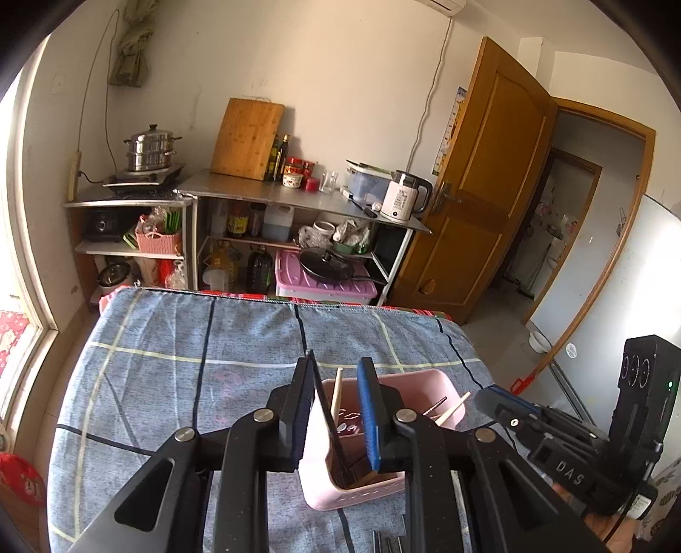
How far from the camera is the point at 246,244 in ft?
4.83

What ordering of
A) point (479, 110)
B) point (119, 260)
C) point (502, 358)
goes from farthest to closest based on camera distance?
1. point (502, 358)
2. point (119, 260)
3. point (479, 110)

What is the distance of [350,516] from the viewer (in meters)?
0.23

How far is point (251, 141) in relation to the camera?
3.763ft

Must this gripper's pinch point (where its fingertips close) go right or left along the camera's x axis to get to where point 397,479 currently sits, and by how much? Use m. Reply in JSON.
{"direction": "right", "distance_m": 0.053}

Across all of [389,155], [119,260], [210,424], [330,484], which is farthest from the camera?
[389,155]

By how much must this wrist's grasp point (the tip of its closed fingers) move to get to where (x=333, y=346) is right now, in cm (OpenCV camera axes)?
(-0.7, 4.9, 32.4)

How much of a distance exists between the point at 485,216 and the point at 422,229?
548 mm

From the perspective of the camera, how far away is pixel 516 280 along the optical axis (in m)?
3.04

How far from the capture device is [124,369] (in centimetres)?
28.0

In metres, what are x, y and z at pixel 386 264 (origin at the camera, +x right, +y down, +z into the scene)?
(0.282, -0.192, 1.496)

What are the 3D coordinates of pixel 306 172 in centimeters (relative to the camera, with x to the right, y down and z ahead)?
(-17.3, -69.5, 132.8)

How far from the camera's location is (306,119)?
119.3cm

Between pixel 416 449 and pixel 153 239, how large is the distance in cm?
124.7

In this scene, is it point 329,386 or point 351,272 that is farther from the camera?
point 351,272

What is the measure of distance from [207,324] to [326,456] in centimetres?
31.9

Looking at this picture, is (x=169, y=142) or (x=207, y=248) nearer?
(x=169, y=142)

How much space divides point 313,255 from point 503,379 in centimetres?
160.6

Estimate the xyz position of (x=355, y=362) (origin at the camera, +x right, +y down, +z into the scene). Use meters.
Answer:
(0.031, 0.111, 0.442)

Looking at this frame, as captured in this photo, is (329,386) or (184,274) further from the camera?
(184,274)

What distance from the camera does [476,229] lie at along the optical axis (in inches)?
56.28

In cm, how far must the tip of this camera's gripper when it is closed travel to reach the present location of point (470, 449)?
8.0

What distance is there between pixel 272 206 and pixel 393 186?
2.144 ft

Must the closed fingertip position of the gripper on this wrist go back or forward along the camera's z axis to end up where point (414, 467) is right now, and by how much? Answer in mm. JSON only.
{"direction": "back", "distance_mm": 72}

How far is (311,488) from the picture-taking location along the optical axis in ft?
0.74

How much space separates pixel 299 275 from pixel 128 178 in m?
1.00

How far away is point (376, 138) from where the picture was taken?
4.358 ft
